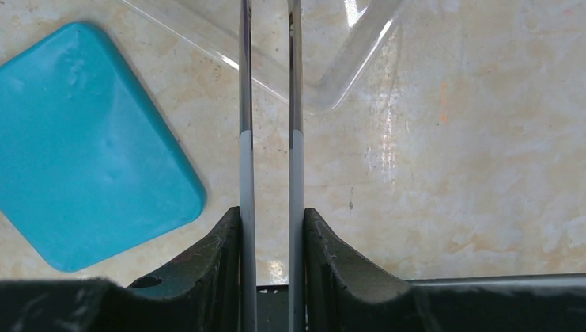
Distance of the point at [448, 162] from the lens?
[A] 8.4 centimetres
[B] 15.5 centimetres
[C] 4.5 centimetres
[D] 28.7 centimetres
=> D
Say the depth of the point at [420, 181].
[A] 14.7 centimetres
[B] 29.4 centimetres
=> B
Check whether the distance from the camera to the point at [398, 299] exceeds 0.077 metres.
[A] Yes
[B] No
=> B
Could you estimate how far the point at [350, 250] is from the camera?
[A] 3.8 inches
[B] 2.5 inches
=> A
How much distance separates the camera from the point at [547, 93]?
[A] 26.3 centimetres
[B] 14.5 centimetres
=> A
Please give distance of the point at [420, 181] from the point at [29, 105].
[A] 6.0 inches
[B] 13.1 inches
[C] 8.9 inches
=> B
